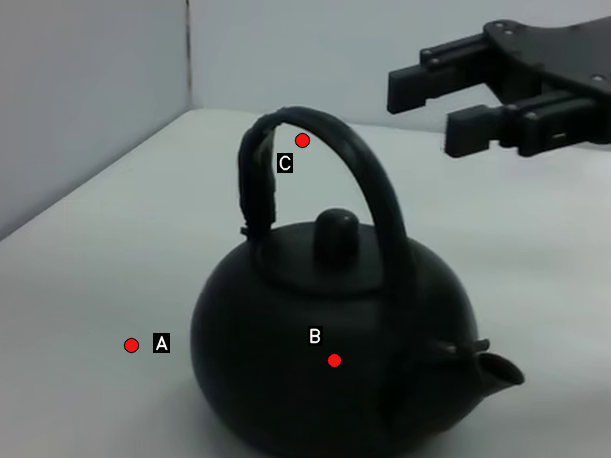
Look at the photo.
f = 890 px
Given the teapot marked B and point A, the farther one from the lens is point A.
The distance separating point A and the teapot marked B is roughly 179 millimeters.
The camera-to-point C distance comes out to 820 millimeters.
